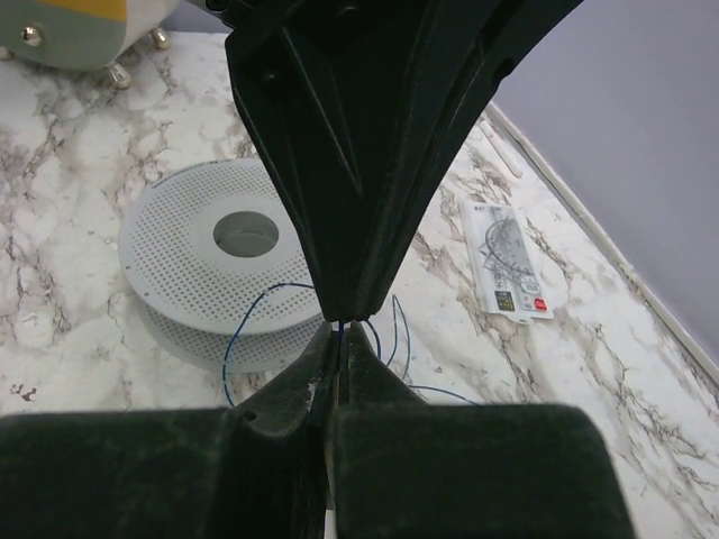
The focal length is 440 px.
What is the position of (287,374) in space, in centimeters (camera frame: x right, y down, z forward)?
(-1.6, 2.2, 9.5)

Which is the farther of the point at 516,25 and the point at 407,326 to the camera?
the point at 407,326

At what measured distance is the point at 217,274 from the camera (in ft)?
1.130

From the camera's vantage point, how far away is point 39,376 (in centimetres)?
33.5

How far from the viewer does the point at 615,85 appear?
1.815 feet

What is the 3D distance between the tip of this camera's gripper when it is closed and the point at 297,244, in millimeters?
240

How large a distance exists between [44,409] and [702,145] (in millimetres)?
665

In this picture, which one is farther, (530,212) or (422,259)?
(530,212)

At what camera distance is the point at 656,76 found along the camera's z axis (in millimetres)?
504

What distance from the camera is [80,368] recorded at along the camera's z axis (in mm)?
344

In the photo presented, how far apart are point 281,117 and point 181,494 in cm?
11.4

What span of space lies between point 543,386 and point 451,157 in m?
0.359

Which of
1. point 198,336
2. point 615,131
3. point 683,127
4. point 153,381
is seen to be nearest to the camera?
point 153,381

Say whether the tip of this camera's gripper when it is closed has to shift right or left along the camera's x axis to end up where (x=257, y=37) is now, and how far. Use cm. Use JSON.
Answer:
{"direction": "left", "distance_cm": 2.2}

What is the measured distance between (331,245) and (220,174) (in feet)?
1.074

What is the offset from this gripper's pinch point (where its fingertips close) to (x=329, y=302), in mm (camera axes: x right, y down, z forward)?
(-4, -11, -22)

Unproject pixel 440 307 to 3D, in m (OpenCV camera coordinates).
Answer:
(0.080, 0.035, 0.453)

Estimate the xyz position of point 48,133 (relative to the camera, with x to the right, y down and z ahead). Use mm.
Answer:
(-361, -161, 500)

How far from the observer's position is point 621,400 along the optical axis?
0.424m

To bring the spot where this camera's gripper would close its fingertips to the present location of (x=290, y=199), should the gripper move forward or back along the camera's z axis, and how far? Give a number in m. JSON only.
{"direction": "back", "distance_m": 0.022}

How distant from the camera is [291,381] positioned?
9.1 cm

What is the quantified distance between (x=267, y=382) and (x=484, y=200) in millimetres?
533

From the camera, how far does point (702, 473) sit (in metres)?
0.393

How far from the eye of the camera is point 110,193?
46.2cm

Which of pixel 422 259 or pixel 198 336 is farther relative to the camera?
pixel 422 259

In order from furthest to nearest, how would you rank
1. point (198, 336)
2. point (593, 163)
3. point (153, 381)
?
point (593, 163) > point (198, 336) > point (153, 381)

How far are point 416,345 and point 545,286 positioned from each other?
0.610 feet
